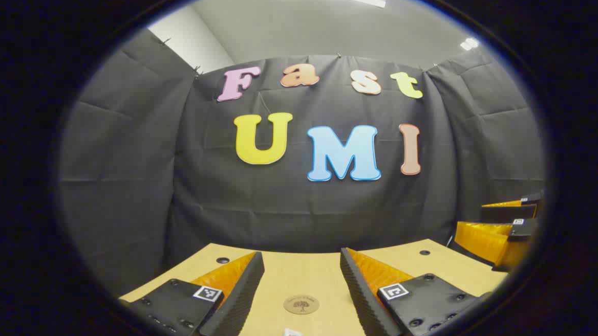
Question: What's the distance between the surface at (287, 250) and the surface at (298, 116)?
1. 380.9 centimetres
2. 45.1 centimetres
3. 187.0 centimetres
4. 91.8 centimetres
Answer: 4

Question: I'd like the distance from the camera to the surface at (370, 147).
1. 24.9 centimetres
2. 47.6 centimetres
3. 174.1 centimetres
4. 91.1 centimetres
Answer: 4

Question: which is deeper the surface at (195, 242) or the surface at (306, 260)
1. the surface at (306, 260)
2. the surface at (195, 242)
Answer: 2

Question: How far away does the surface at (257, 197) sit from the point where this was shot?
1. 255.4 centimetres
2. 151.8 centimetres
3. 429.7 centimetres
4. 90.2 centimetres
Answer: 4

